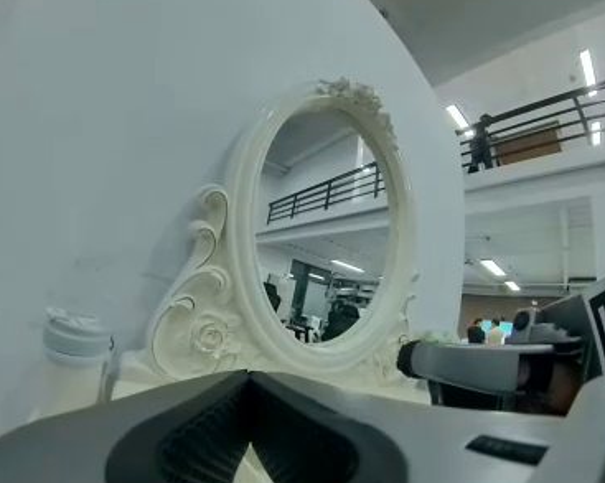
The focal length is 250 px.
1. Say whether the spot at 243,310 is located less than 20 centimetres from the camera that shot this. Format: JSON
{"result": false}
